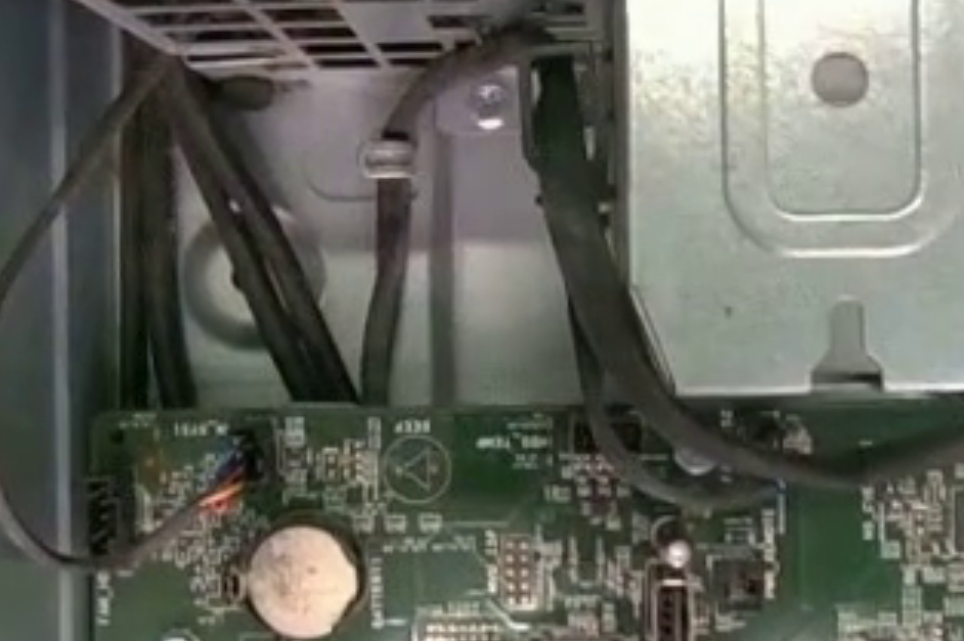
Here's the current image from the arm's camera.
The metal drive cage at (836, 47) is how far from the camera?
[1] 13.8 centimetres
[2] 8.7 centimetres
[1]
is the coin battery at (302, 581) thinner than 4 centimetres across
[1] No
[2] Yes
[2]
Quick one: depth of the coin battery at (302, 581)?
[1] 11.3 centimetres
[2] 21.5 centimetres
[2]
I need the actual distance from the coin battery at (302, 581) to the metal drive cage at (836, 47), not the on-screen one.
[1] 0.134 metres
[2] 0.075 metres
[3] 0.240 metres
[1]
